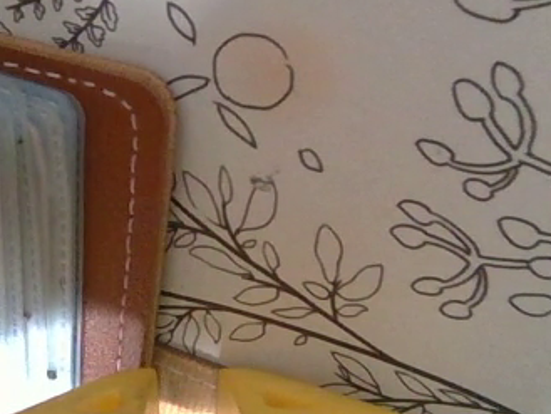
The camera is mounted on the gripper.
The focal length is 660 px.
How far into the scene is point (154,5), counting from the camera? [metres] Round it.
0.07m
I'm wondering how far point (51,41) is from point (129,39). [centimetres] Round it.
1cm
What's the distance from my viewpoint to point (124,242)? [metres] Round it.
0.08m
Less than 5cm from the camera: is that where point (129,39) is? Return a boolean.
false
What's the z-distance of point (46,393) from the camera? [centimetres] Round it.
9cm
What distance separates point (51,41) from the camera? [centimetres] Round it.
7cm
